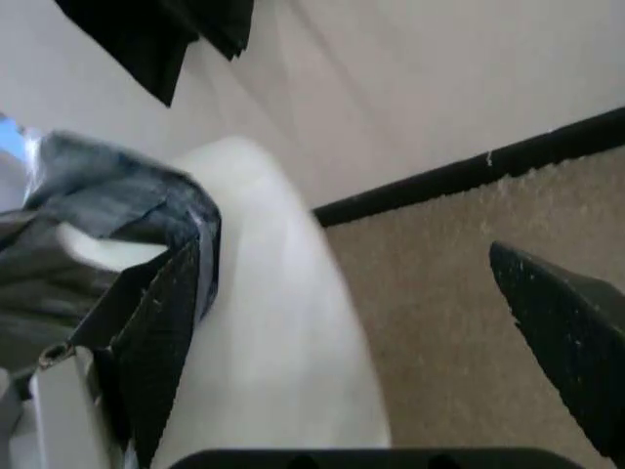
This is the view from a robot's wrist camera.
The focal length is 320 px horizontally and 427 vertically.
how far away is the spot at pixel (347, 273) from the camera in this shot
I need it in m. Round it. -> That's 0.64 metres.
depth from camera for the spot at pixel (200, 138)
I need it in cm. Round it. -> Looks like 59 centimetres.
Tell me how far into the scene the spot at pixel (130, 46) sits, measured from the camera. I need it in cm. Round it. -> It's about 35 centimetres away.
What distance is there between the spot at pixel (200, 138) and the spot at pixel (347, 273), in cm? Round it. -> Roughly 34 centimetres.
